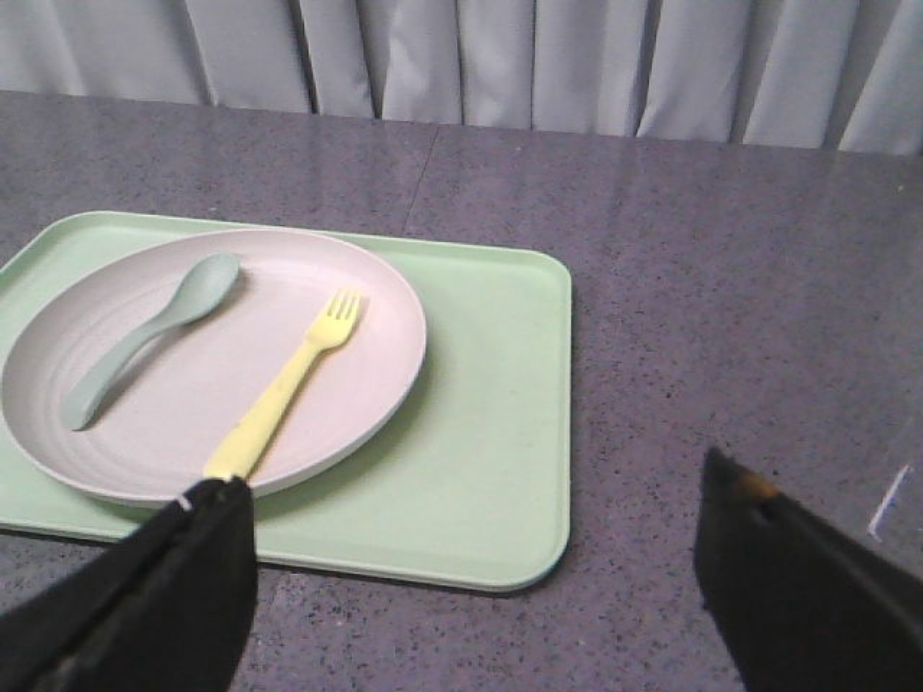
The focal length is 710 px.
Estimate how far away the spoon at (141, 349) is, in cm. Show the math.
Real size ≈ 14.8 cm
Edge pixels: (66, 425), (235, 256)
Size in the image = √((235 − 66)² + (425 − 256)²) = 239 px
Depth = focal length × real size ÷ size in the image = 710 × 14.8 ÷ 239 = 44.0 cm
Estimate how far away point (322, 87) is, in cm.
71.1
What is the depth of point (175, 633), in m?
0.089
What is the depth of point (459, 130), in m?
0.699
